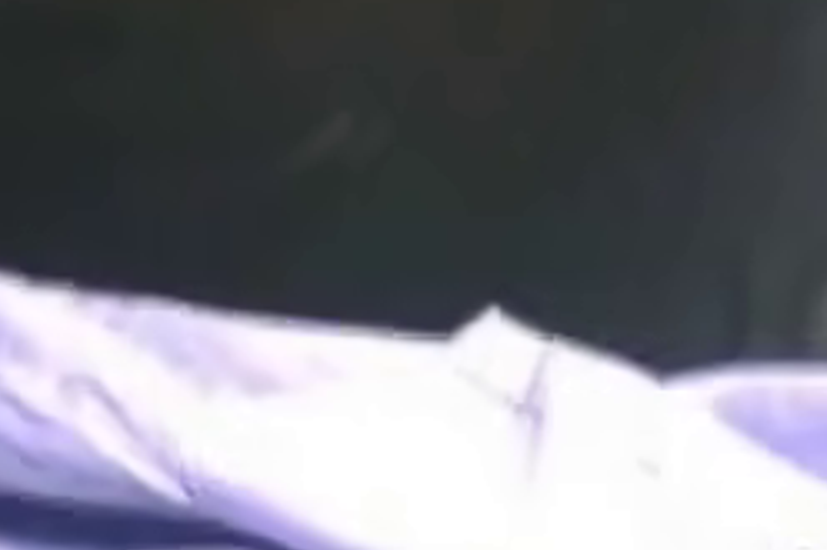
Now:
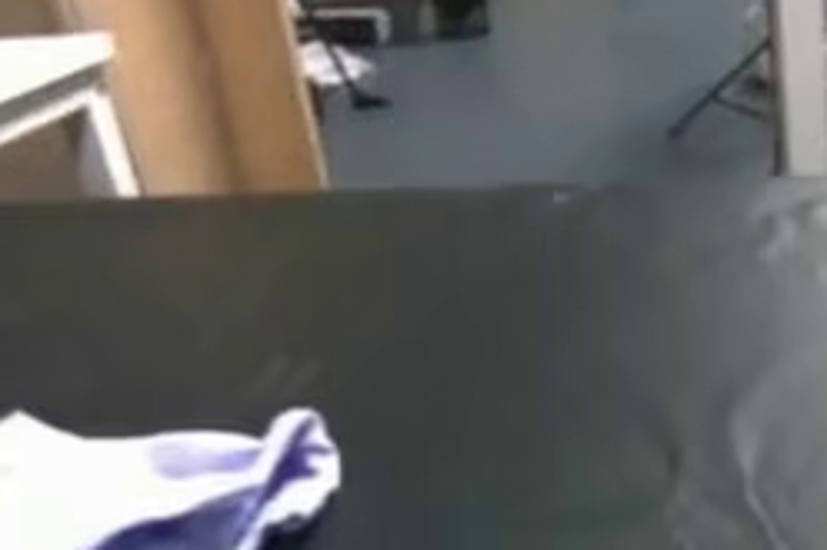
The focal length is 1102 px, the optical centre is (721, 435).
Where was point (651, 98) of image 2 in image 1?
out of view
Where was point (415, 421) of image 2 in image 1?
[474, 223]
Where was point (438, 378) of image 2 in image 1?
[513, 167]
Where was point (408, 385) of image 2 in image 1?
[478, 171]
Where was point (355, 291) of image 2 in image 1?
[453, 27]
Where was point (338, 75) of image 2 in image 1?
out of view
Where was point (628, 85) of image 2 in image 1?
out of view
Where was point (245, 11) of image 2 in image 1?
out of view
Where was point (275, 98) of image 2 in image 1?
out of view
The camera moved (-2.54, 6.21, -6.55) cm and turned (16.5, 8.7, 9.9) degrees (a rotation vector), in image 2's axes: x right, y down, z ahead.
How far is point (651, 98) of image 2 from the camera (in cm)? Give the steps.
Same point in image 1: out of view, so can't triangulate
Depth ~ 383.6 cm
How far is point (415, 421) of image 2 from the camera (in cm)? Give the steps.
Same point in image 1: (474, 223)
Lens distortion: small
Without the rotation = (474, 223) rotated by (-16.5, -8.7, -9.9) degrees = (286, 602)
Disparity in y = 602 - 421 = 181 px
Pixels from centre = 602 - 435 = 167 px
Depth = (focal length * move down - pixels from centre * move ahead) / disparity = (1102 * 6.21 - 167 * (-6.55)) / 181 = (6843.42 - (-1093.85)) / 181 = 7937.27 / 181 = 43.9 cm
